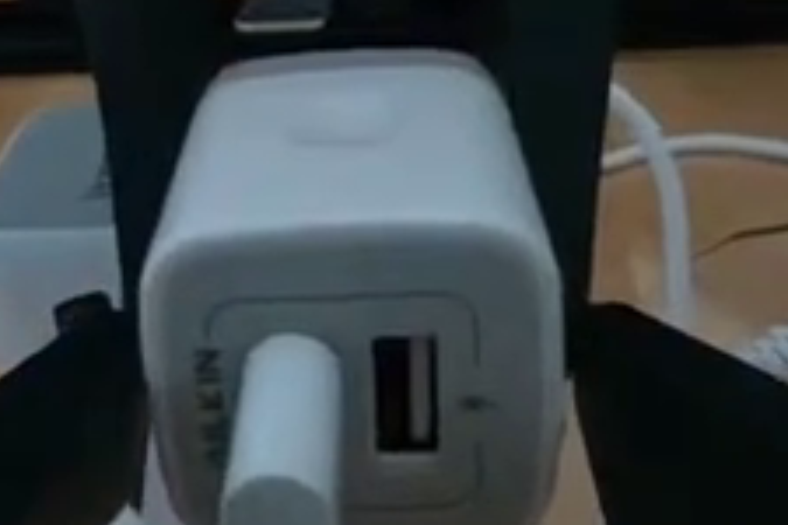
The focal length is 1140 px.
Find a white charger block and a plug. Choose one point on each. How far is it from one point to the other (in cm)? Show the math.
White charger block: pixel (43, 225), depth ~ 21.6 cm
Plug: pixel (355, 243), depth ~ 9.3 cm
Offset in the image plane ~ 4.8 cm
Depth offset = 21.6 - 9.3 = 12.3 cm
Total distance = sqrt(offset in the image plane**2 + depth offset**2) = sqrt(4.8**2 + 12.3**2) = 13.2 cm
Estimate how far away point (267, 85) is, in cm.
11.7
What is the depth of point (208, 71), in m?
0.13
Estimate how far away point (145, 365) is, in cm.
9.7
